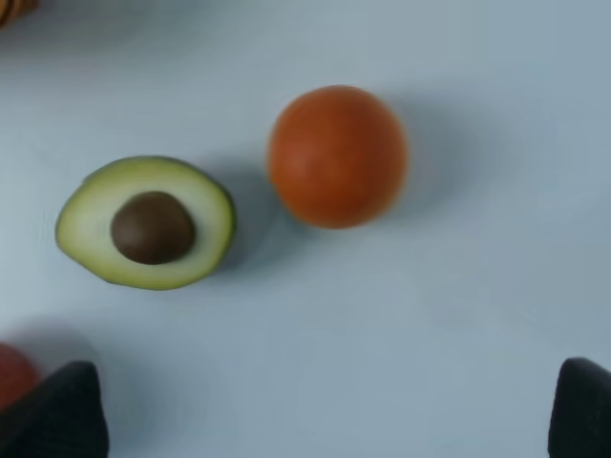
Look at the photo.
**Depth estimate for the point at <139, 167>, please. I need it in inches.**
Approximately 10.7in.

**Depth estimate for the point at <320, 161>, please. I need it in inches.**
Approximately 9.9in.

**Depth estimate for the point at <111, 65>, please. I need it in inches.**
Approximately 12.1in.

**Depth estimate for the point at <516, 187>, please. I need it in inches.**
Approximately 11.7in.

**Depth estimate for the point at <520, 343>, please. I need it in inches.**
Approximately 11.7in.

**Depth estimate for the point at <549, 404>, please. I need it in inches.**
Approximately 11.7in.

